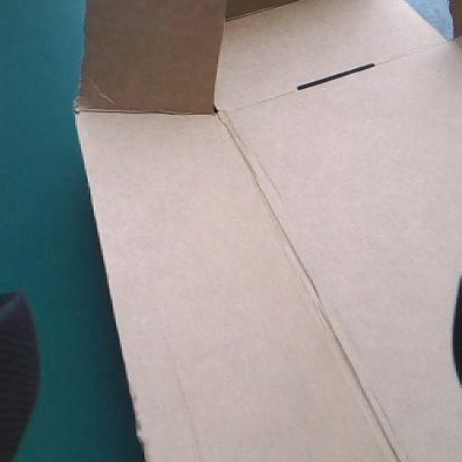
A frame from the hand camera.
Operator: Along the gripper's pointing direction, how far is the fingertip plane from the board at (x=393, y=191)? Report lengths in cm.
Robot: 20.8 centimetres or so.
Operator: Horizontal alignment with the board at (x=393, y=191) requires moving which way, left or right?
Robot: From what I can see, right.
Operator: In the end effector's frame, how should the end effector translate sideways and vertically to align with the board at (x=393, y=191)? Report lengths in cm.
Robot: Move 9.1 centimetres to the right and 5.6 centimetres down.
